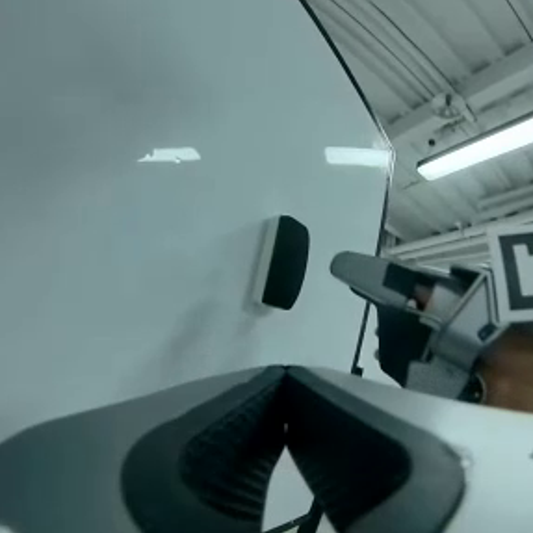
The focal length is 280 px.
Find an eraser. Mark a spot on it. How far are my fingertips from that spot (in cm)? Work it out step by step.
Where the fingertips would meet: pixel (309, 361), depth ≈ 11.0 cm
Eraser: pixel (285, 262), depth ≈ 33.5 cm
Ahead = object depth - fingertip depth = 33.5 - 11.0 = 22.5 cm
Right of the fingertips ≈ -1.5 cm
Down from the fingertips ≈ -1.7 cm
Total distance = sqrt(ahead^2 + right^2 + down^2) = sqrt(22.5^2 + (-1.5)^2 + (-1.7)^2) = 22.6 cm
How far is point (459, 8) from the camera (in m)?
1.108
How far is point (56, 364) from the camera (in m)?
0.163
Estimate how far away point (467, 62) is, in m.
1.358
